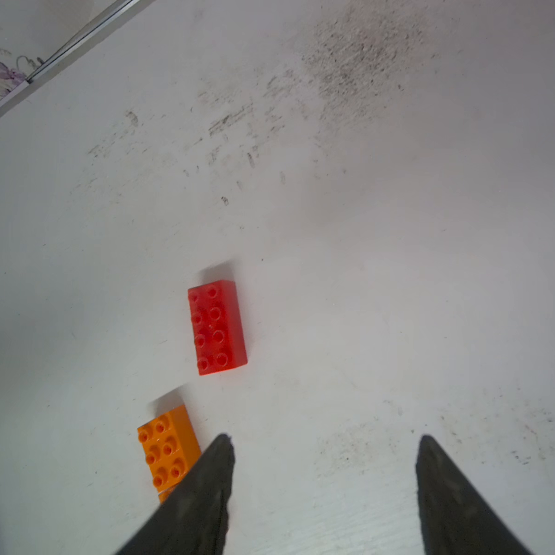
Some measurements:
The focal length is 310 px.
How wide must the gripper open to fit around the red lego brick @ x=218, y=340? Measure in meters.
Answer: My estimate is 0.04 meters.
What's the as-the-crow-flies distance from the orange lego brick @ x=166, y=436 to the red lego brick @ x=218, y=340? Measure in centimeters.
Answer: 8 centimeters
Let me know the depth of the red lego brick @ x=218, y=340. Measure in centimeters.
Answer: 24 centimeters, roughly.
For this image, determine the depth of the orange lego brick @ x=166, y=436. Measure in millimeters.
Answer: I'd estimate 240 millimeters.
